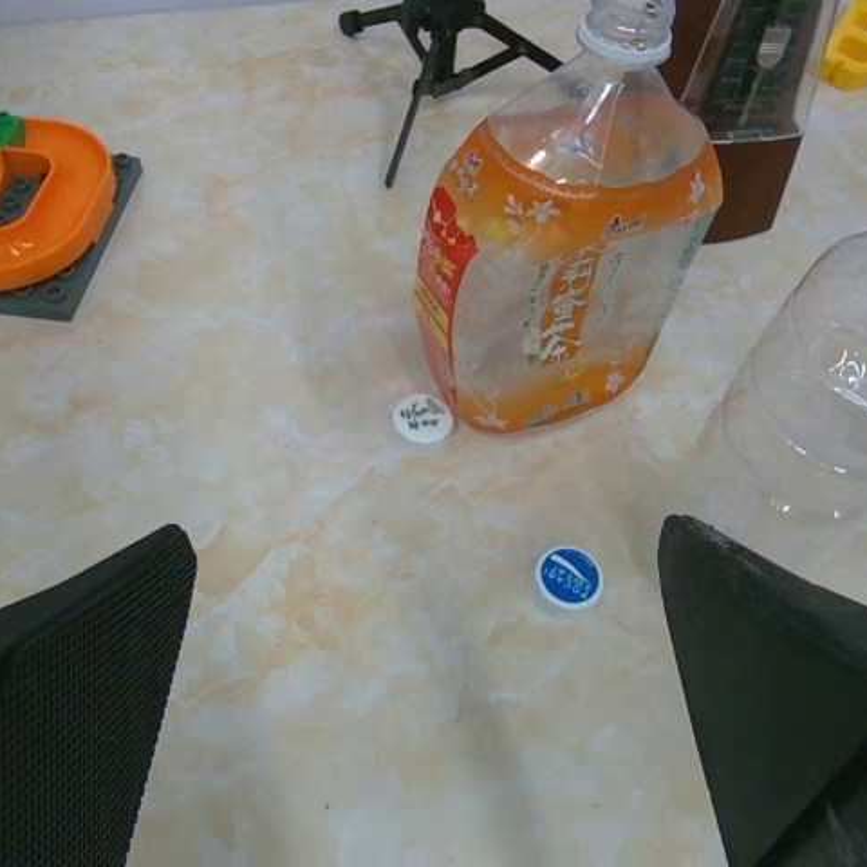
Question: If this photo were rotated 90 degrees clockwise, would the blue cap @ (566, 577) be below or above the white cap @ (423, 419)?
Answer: below

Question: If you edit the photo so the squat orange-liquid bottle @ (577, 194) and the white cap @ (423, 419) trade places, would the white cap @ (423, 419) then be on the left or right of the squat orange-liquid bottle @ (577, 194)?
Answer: right

